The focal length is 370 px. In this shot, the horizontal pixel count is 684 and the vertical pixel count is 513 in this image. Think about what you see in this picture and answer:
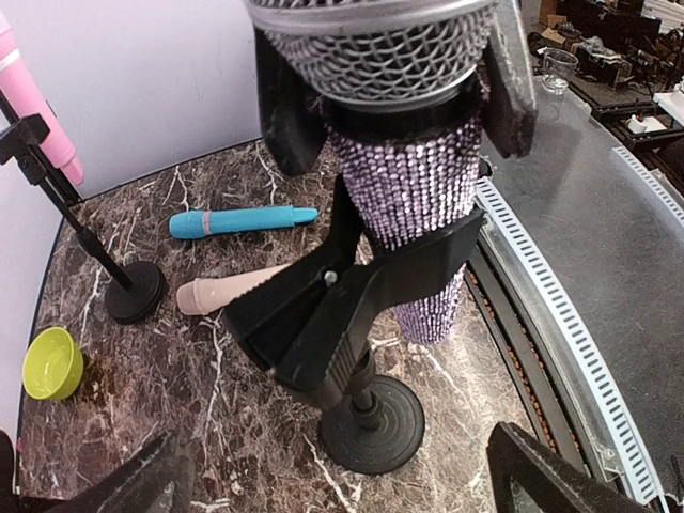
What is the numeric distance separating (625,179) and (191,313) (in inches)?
30.37

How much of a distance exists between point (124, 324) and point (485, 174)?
2.025 ft

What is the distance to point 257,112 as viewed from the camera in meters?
0.740

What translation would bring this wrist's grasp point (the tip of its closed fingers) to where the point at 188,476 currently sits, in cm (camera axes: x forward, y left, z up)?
(-0.5, 4.4, -0.9)

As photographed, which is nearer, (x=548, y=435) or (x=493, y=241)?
(x=548, y=435)

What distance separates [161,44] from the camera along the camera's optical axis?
0.565m

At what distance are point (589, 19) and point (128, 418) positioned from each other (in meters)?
3.926

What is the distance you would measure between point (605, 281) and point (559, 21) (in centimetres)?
343.5

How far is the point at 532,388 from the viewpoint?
359 millimetres

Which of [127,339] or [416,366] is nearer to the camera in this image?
[416,366]

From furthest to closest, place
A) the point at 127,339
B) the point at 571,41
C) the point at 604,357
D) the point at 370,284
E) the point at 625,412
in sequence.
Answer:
the point at 571,41 → the point at 127,339 → the point at 604,357 → the point at 625,412 → the point at 370,284

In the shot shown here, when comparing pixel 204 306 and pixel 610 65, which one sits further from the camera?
pixel 610 65

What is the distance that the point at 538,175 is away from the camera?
553mm

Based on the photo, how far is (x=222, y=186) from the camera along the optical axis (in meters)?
0.634

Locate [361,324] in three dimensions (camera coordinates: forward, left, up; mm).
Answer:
(102, -8, -18)

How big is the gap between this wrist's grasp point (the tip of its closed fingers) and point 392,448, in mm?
292

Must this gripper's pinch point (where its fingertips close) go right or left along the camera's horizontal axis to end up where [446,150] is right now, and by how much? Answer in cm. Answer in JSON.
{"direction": "right", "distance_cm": 2.2}

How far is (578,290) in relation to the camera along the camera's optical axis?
417mm

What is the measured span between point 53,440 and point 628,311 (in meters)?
0.826

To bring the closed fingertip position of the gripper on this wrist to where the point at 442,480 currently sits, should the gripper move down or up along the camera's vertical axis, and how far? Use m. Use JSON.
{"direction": "down", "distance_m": 0.174}

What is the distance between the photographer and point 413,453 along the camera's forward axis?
337 mm

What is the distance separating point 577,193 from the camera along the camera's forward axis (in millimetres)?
518

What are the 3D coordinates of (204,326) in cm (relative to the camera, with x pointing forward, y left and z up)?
(46.5, 17.2, -9.1)

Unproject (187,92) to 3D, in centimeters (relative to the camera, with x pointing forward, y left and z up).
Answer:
(66.0, 29.9, 34.0)

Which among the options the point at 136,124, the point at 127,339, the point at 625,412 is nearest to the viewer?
the point at 625,412

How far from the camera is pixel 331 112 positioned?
7.7 cm

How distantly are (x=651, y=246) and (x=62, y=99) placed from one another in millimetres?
1131
